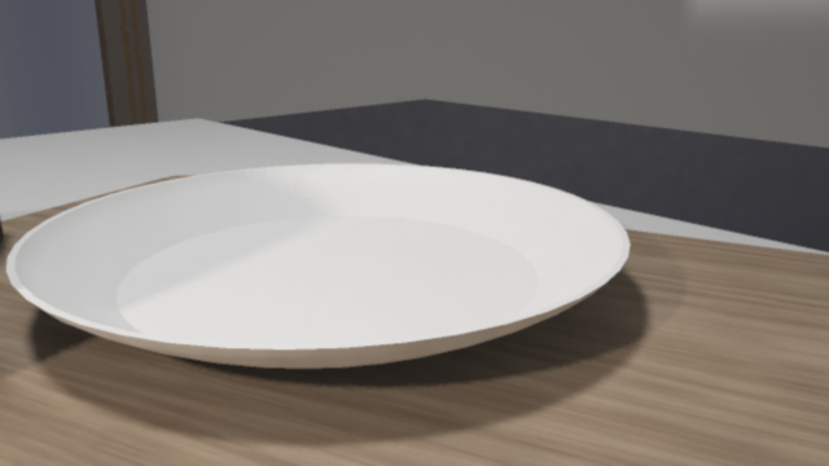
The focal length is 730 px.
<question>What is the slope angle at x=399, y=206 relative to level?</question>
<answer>30 deg</answer>
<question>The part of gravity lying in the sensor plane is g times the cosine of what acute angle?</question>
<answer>17 deg</answer>
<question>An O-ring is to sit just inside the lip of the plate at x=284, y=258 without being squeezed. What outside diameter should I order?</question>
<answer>26.6 cm</answer>
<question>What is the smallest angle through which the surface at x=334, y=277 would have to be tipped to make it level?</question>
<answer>0 deg</answer>
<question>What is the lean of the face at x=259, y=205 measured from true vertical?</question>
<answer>60 deg</answer>
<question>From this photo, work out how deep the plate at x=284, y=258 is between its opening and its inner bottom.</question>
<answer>2.5 cm</answer>
